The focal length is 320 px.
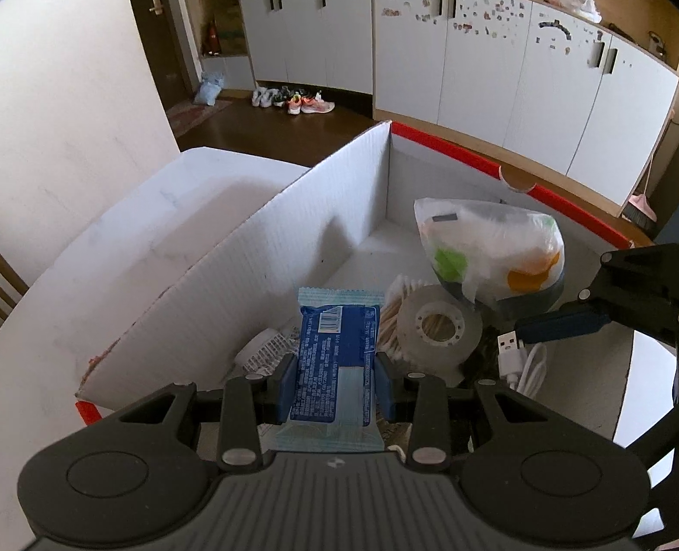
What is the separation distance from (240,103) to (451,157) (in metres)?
2.48

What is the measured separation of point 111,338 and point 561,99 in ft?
5.73

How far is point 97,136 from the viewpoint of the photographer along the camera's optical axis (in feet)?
2.06

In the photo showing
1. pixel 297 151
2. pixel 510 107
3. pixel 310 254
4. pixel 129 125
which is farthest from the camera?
pixel 297 151

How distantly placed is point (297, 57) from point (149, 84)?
1.33m

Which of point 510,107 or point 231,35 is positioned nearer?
point 510,107

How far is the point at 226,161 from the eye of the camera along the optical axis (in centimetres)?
38.5

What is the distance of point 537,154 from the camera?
1374 millimetres

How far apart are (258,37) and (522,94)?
5.371ft

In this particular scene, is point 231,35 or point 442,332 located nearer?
point 442,332

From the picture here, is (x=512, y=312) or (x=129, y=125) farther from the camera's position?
(x=129, y=125)

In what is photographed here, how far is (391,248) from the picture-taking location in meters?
0.27

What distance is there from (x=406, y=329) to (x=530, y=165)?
169.4 centimetres

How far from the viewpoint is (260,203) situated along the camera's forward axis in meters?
0.33

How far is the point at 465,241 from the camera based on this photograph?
16.5 centimetres

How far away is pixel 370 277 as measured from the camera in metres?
0.26

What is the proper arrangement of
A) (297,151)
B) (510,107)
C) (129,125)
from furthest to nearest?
(297,151)
(510,107)
(129,125)

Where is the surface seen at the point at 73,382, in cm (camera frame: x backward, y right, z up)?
(-20.9, -24.1, -9.4)

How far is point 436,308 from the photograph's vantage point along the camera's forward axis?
0.21 meters

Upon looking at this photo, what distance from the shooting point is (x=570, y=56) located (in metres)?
0.91

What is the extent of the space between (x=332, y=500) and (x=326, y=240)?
19.5 cm

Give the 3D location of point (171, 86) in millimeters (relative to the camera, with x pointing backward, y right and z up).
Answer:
(-2146, -1410, 1615)

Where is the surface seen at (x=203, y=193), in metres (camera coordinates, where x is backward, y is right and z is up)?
(-0.346, -0.157, 0.096)
